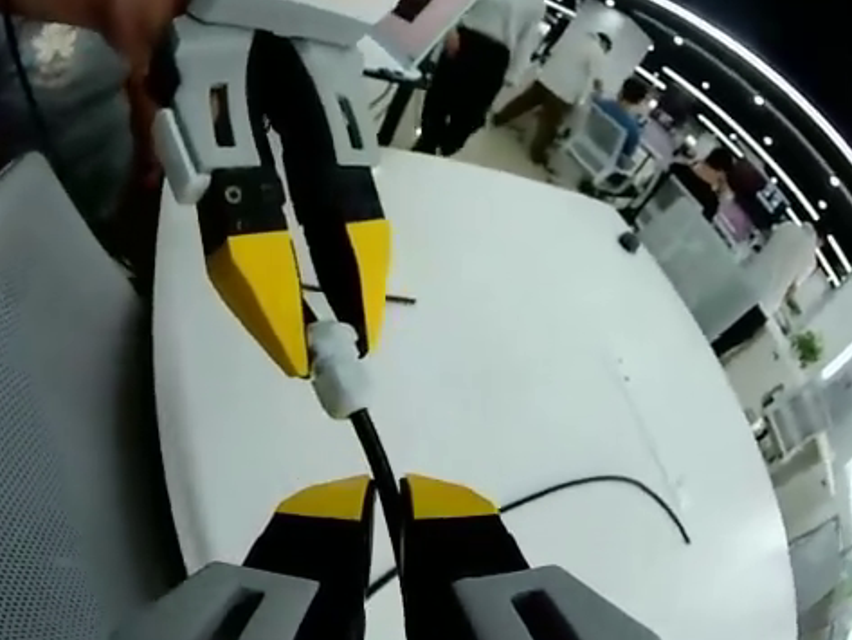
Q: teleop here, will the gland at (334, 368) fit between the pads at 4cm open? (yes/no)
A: yes
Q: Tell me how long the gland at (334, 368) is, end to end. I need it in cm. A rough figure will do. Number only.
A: 3
